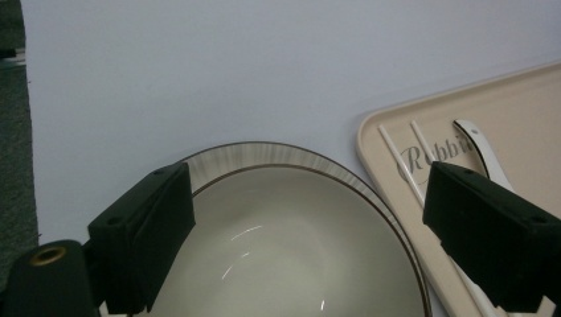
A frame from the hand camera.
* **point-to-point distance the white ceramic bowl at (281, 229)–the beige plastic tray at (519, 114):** 273 mm
